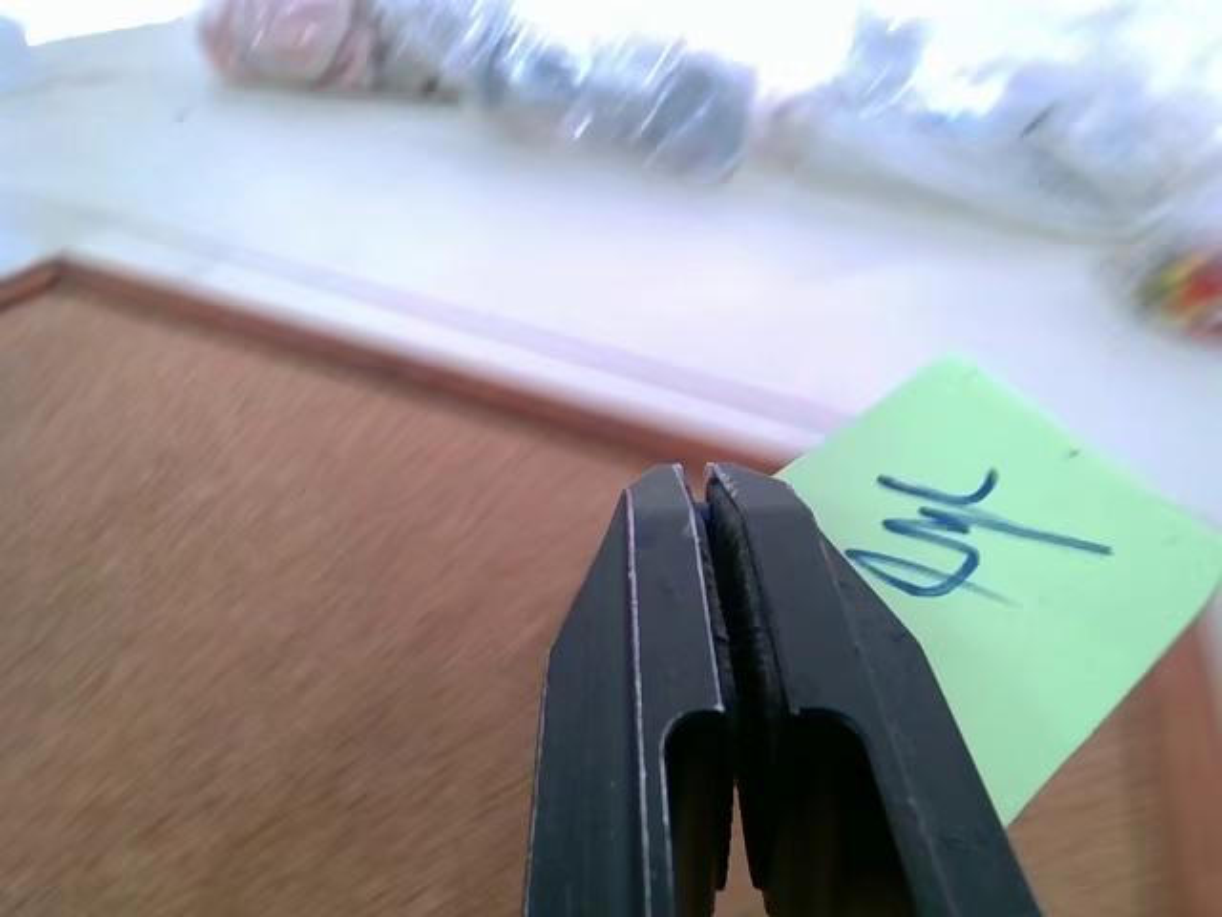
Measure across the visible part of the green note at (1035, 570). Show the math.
Actual size ≈ 5.4 cm
Endpoints: (906, 386), (1123, 696)
Apparent size = √((1123 - 906)² + (696 - 386)²) = 378 px
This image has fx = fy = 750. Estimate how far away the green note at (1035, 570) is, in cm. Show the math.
Distance from the camera = focal length × actual size / apparent size = 750 × 5.4 / 378 = 10.7 cm
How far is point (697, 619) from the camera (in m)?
0.065
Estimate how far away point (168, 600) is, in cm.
17.0
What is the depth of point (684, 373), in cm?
26.5
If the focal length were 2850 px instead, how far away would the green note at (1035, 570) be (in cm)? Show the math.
Distance from the camera = focal length × actual size / apparent size = 2850 × 5.4 / 378 = 40.7 cm
